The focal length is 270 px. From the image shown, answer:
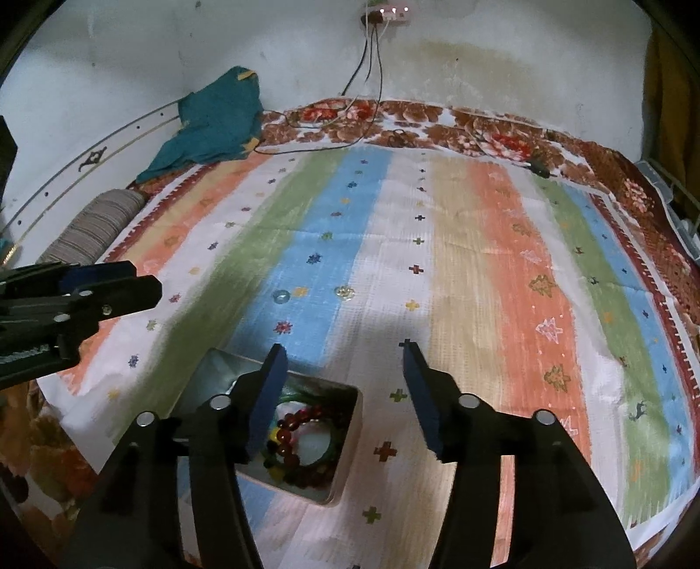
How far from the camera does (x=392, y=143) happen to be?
0.694 m

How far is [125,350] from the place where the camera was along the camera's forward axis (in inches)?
10.61

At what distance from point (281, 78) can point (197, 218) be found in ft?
2.567

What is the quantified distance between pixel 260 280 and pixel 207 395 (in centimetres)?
18.3

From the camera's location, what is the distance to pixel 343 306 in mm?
319

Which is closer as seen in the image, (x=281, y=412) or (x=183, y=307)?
(x=281, y=412)

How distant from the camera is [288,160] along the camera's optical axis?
0.645 m

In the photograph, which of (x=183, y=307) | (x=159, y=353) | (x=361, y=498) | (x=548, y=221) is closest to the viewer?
(x=361, y=498)

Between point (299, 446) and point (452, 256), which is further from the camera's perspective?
point (452, 256)

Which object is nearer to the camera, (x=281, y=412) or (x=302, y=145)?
(x=281, y=412)

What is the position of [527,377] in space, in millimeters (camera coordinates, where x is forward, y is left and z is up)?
(232, -192, -99)

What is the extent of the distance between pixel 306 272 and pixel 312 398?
0.187 m

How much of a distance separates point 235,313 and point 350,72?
3.132 ft

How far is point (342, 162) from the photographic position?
2.001 feet

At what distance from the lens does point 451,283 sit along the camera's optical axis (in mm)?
327

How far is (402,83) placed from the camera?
0.759m

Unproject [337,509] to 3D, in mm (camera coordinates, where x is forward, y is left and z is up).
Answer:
(160, 10, -179)

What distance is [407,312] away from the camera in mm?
303

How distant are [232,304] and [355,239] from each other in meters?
0.200

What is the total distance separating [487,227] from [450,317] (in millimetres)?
210

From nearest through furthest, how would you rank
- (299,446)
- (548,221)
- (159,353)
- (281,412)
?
(299,446) < (281,412) < (159,353) < (548,221)

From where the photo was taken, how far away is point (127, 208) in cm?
53.2

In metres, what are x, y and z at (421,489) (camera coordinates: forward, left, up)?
(0.168, -0.058, -0.166)
